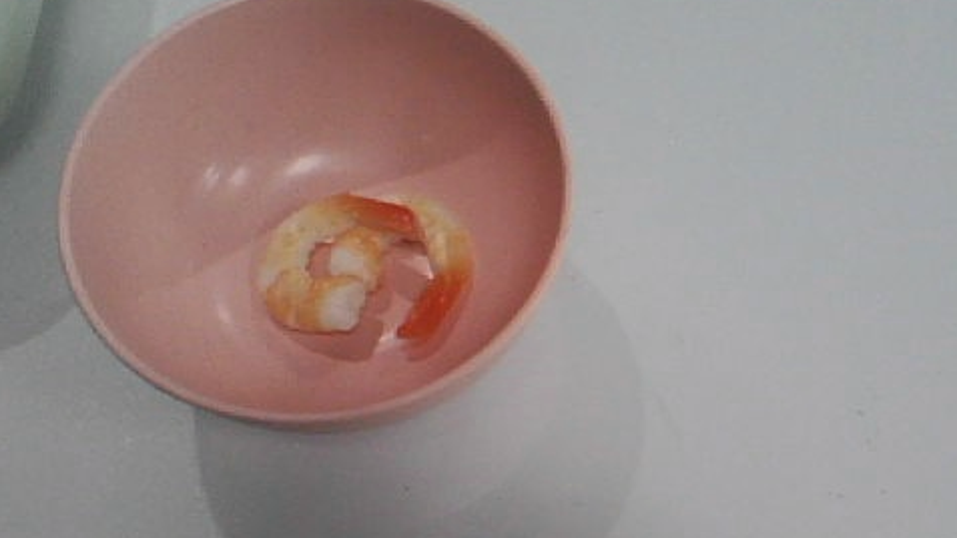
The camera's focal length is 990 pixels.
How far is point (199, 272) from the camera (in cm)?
29.9
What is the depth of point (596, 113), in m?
0.35
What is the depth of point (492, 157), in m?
0.30
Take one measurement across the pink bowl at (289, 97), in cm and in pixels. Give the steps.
Physical span: about 13.2 cm
Opposite edges: (61, 204), (566, 204)
Span in the image = 566 - 61 = 505 px
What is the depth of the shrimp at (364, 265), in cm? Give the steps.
Physical span: about 3.7 cm
Opposite edges: (360, 317), (371, 199)
Span in the image = sqrt((371 - 360)^2 + (317 - 199)^2) = 119 px
Distance = focal length * physical span / span in the image = 990 * 3.7 / 119 = 30.8 cm
